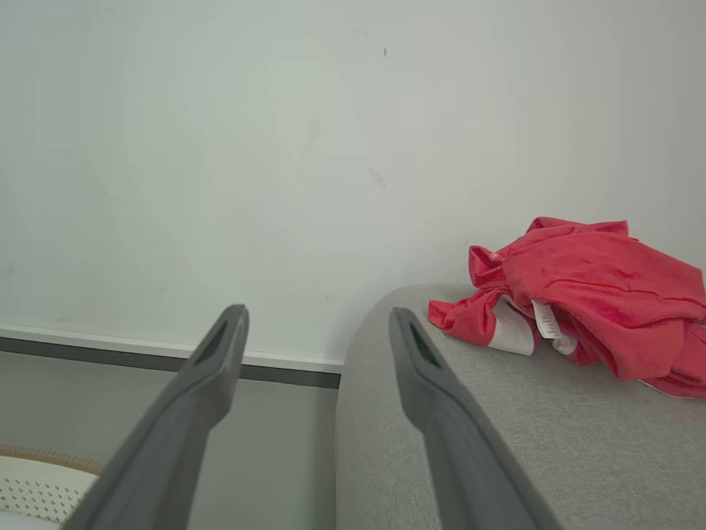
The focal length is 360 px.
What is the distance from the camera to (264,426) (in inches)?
24.56

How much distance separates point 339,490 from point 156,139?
21.03 inches

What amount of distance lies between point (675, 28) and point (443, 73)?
301 mm

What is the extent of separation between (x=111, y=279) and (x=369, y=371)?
50.9cm

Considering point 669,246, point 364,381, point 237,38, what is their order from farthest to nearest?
point 669,246, point 237,38, point 364,381

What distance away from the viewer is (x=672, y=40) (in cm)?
49.1

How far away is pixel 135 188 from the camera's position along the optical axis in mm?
538

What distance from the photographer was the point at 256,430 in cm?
61.3

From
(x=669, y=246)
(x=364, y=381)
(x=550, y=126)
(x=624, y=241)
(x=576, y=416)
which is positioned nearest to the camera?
(x=576, y=416)

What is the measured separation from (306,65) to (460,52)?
0.200 m

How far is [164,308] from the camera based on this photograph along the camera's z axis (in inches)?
25.01

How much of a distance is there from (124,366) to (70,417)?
5.44 inches

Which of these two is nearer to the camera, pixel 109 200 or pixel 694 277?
pixel 694 277

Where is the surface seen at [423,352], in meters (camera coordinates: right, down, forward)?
(0.018, 0.022, 0.091)

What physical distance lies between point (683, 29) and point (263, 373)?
2.735 ft

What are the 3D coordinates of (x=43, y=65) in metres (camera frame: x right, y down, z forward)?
(-0.425, -0.277, 0.459)

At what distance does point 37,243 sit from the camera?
0.566 metres

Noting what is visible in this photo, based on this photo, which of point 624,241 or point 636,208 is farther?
point 636,208

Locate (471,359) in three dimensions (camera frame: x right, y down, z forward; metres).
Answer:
(0.108, 0.088, 0.334)

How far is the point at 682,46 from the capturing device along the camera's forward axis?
0.494 metres

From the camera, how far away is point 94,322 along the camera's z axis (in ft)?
2.101

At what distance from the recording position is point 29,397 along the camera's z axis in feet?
1.896

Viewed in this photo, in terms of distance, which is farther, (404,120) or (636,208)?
(636,208)
